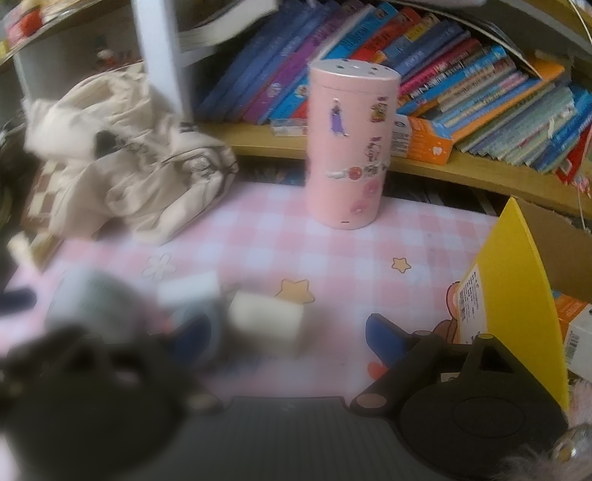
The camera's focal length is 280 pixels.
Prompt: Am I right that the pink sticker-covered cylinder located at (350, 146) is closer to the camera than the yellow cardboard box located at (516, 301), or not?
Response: no

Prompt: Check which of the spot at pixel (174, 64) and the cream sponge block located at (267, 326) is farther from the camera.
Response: spot at pixel (174, 64)

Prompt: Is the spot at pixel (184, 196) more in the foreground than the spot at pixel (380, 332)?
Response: no

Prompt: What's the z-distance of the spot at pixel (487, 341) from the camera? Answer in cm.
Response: 7.4

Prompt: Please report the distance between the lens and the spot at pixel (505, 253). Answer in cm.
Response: 16.7

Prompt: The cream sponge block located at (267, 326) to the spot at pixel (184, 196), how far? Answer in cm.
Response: 18.9

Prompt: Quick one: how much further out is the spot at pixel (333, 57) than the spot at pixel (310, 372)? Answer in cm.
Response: 11.2

